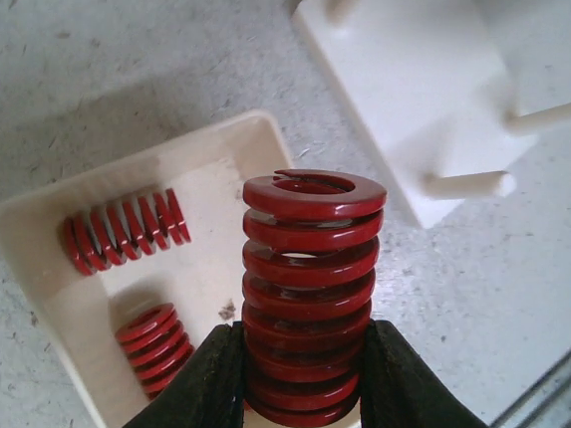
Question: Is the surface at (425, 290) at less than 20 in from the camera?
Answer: Yes.

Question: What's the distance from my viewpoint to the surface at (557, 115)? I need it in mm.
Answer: 225 mm.

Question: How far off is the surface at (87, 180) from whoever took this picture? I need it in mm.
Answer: 169 mm.

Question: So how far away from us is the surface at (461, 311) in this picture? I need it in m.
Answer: 0.271 m.

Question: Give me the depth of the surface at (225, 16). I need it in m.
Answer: 0.226 m.

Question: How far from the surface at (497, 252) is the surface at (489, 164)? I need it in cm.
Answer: 6.7 cm.

